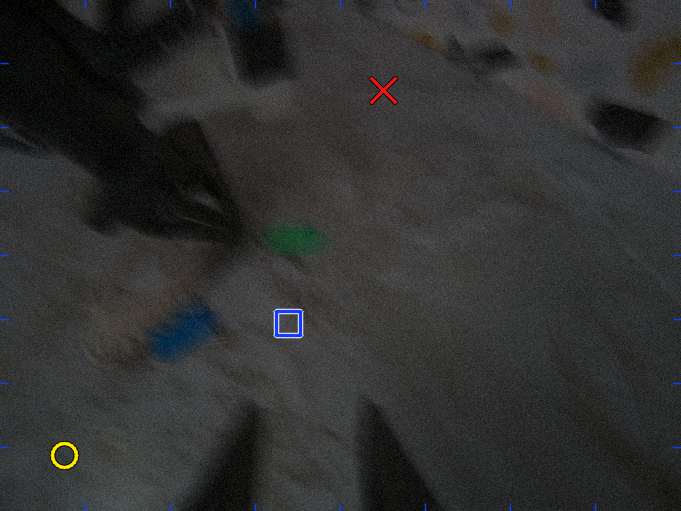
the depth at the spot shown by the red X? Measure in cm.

Approx. 35.2 centimetres

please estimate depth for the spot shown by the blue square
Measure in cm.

Approx. 21.5 centimetres

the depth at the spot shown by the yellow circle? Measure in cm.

Approx. 17.1 centimetres

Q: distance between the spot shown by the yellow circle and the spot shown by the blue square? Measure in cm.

Approx. 16.6 centimetres

